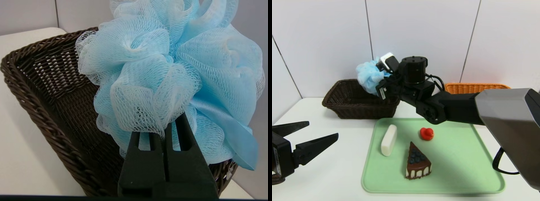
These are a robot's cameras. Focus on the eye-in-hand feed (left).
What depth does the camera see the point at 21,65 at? about 250 millimetres
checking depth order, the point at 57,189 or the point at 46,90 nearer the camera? the point at 57,189
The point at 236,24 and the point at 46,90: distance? about 282 millimetres
